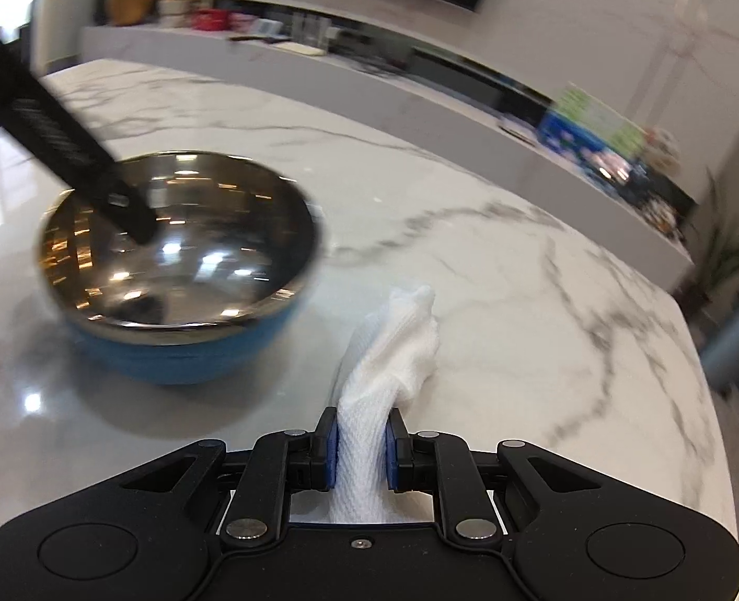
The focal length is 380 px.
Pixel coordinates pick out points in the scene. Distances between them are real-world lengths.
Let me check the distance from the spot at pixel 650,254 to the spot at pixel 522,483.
About 156.9 centimeters, straight-line.

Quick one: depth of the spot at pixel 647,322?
It's roughly 37.4 centimeters from the lens.

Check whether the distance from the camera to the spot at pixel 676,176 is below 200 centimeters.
yep

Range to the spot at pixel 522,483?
The depth is 6.9 centimeters.

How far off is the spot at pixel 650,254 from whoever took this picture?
Looks like 121.6 centimeters.

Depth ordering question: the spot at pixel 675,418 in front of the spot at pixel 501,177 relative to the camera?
yep

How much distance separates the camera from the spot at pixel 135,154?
I'd estimate 30.7 centimeters.

